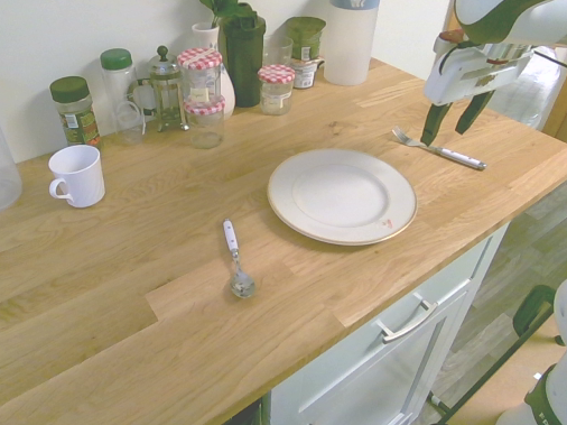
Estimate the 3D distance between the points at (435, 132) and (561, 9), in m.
0.274
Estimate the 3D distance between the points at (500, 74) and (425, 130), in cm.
14.0
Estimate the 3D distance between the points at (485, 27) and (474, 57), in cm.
14.2
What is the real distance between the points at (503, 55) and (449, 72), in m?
0.080
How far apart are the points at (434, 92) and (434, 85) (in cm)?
1.0
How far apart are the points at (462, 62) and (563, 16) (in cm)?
14.2
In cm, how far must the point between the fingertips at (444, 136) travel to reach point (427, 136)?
5.1
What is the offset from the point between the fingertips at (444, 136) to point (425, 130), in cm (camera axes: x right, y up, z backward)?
-4.6, 0.7, 3.0
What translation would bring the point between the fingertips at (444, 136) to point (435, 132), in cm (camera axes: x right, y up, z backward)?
-3.6, 0.2, 4.7
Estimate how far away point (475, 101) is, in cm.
75.3
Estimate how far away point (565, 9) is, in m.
0.487
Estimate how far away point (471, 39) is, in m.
0.538
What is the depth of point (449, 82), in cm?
64.0
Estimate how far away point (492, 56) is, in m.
0.631
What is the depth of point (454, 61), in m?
0.626
